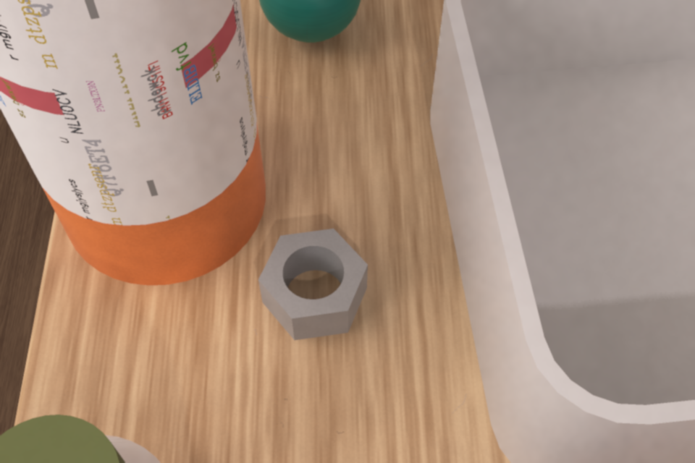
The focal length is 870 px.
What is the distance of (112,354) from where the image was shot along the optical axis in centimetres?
29.3

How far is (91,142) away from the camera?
9.33 inches

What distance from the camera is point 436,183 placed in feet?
1.083

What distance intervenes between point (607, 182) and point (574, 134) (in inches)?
0.97

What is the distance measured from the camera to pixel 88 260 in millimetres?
308

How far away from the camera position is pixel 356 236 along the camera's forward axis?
0.318 meters

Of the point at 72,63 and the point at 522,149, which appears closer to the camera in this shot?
the point at 72,63

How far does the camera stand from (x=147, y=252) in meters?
0.287

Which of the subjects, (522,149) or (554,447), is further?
(522,149)

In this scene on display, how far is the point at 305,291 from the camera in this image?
0.306m

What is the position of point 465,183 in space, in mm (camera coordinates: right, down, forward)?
(39, -16, 285)

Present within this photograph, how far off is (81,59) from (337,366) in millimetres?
134

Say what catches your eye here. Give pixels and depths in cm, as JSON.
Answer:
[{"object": "nut", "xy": [308, 258], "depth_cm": 30.2}]

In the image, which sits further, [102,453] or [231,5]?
[231,5]

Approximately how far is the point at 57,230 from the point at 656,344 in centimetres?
21.6

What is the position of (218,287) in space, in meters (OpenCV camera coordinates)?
(-0.046, 0.020, 0.306)

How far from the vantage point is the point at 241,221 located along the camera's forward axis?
30.3 centimetres

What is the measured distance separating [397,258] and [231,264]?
0.060 meters
